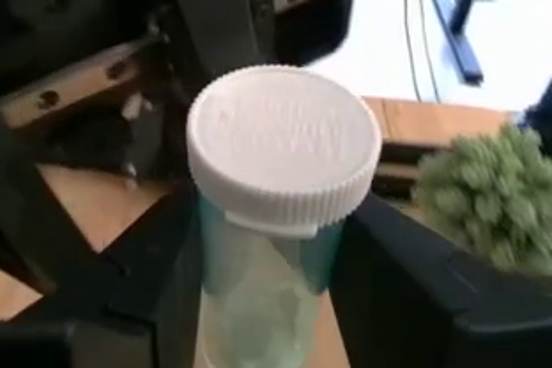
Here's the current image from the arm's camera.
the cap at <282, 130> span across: 1.1 in
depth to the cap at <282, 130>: 3.3 in
